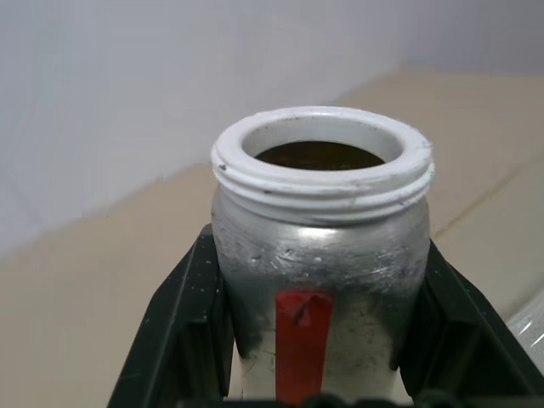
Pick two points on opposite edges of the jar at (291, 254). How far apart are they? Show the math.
Real span ≈ 3.9 cm
Endpoints: (218, 254), (427, 254)
Apparent span = 427 - 218 = 209 px
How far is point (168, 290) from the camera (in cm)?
6.4
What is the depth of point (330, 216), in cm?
5.4
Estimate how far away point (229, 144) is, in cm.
6.2
